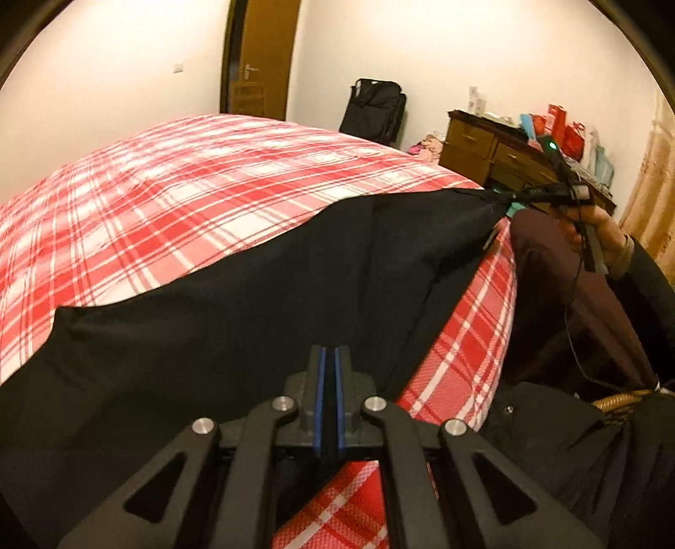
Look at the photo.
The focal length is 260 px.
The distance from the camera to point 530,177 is 107.1 cm.
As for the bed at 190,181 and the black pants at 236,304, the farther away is the bed.
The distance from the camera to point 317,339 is 18.3 cm.
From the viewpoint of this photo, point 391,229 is 31.5 cm away.
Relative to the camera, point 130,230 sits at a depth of 26.7 cm.
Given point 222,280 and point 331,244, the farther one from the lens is point 331,244.
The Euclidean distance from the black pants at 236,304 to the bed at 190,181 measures 32.2 cm.
